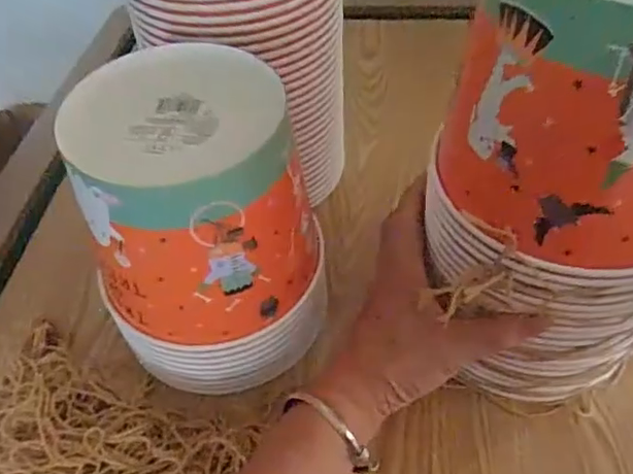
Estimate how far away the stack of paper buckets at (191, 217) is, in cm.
37.6
